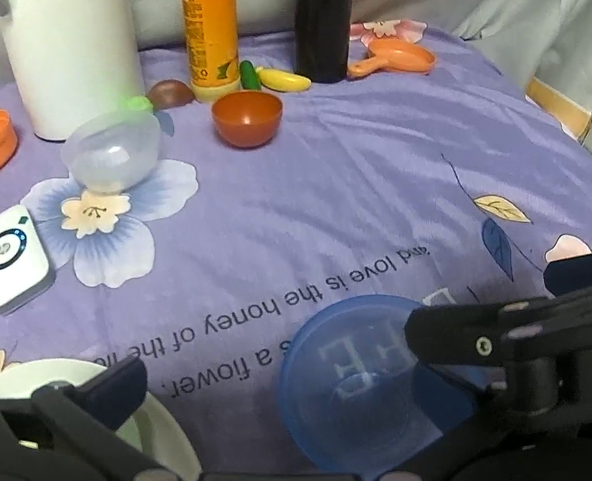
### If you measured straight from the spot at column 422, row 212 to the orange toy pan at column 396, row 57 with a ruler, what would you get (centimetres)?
That's roughly 30.4 cm.

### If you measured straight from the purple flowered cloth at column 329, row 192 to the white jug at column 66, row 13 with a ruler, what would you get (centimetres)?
That's roughly 29.8 cm.

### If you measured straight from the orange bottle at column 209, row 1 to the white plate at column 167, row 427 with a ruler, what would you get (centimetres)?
That's roughly 36.0 cm.

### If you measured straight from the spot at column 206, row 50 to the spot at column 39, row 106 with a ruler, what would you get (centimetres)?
That's roughly 18.7 cm.

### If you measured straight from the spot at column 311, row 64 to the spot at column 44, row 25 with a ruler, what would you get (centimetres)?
That's roughly 30.0 cm.

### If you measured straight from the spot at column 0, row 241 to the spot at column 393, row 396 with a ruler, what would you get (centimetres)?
That's roughly 31.8 cm.

